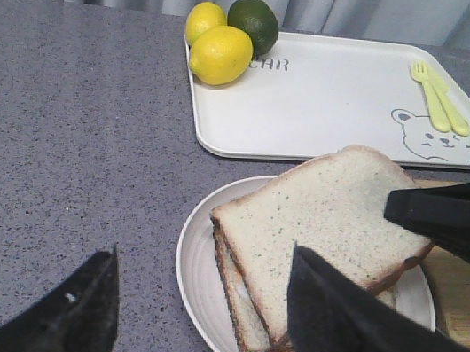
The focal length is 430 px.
Prompt: Does the lemon located at <222, 52> fit in 4cm of space side to side?
Response: nope

Prompt: How much is the distance from the lime located at <249, 15> to the lemon located at <222, 52> in centimetres?
Response: 9.0

Prompt: What's the camera's distance to the tray located at <320, 95> in centimetres?
Response: 55.8

